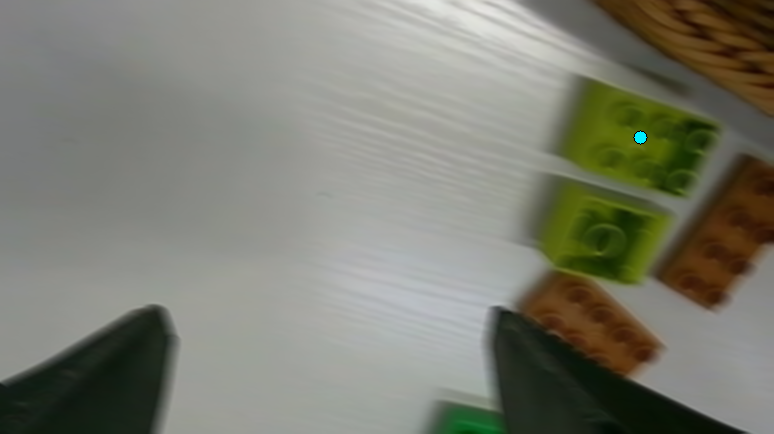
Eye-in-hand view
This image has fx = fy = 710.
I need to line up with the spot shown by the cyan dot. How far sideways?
Right: 11.1cm.
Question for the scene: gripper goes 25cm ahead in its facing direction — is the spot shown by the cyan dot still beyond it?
No.
